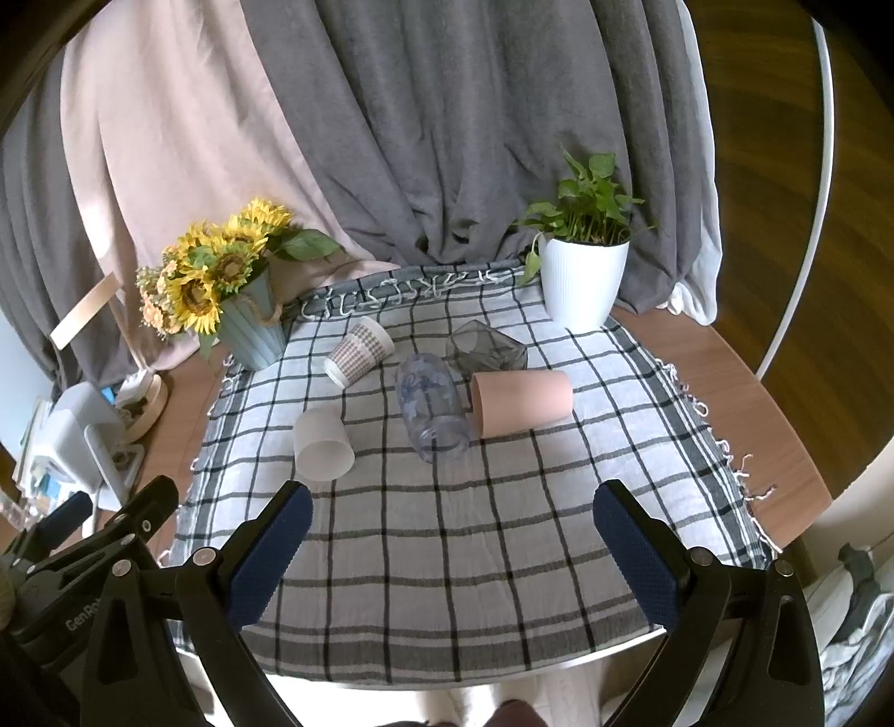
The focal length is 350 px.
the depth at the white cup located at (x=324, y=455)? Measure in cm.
About 35.6 cm from the camera.

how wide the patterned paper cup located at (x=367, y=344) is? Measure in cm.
Looks like 5.7 cm.

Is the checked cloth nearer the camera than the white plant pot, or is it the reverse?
I'd say the checked cloth.

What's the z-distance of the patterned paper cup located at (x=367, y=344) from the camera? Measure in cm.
It's about 46.9 cm away.

